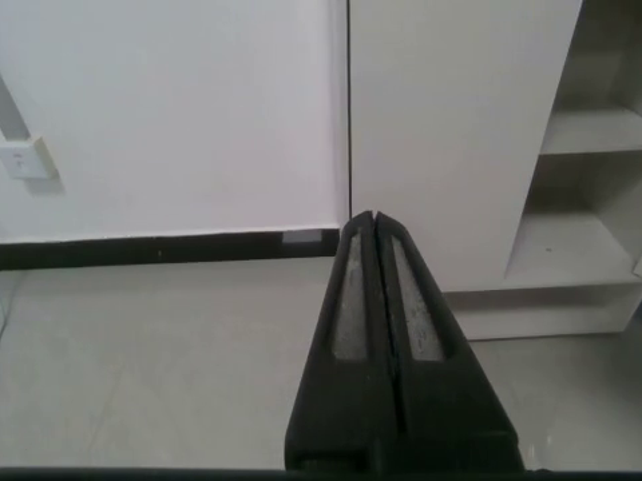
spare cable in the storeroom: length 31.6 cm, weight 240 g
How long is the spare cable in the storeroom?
The spare cable is 31.6 cm long.

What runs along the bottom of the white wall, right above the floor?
a black baseboard

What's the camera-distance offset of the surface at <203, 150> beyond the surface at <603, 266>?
approx. 10.9 cm

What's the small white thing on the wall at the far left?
It's a white electrical outlet box mounted on the wall.

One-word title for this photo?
Gripper

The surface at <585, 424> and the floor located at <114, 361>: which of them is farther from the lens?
the floor located at <114, 361>

